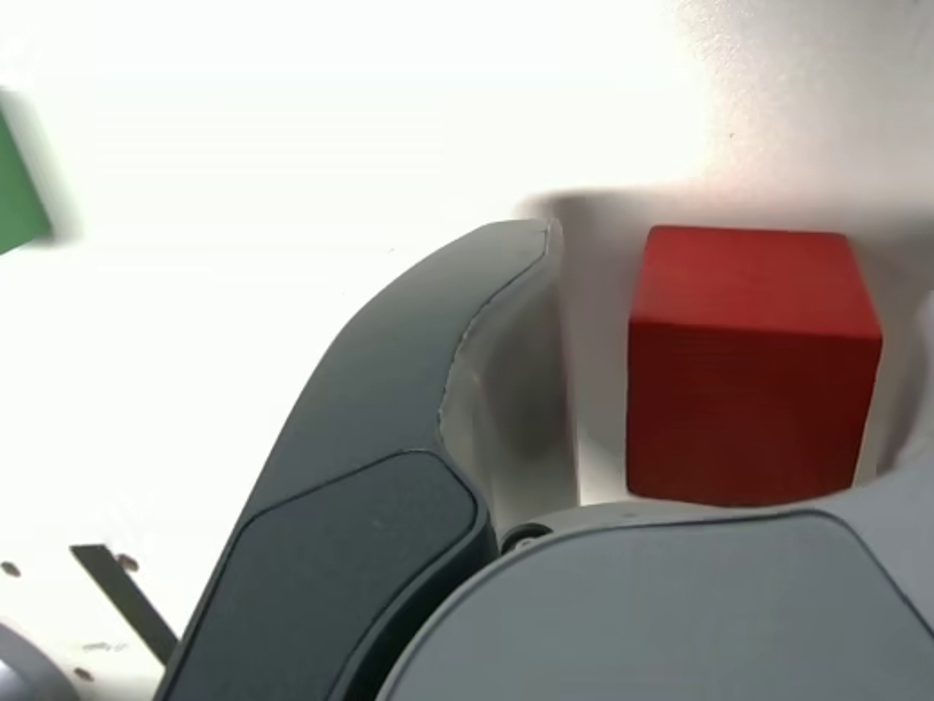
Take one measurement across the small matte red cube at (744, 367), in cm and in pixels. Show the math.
True size ≈ 3.9 cm
Opposite edges: (627, 363), (874, 373)
Size in the image = sqrt((874 - 627)^2 + (373 - 363)^2) = 247 px
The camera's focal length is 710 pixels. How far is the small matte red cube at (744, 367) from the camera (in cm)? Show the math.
Distance from the camera = focal length * true size / size in the image = 710 * 3.9 / 247 = 11.2 cm
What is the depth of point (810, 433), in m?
0.116
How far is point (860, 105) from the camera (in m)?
0.131
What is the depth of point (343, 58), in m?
0.148
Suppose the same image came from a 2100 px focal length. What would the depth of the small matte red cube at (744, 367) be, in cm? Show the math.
Distance from the camera = focal length * true size / size in the image = 2100 * 3.9 / 247 = 33.2 cm
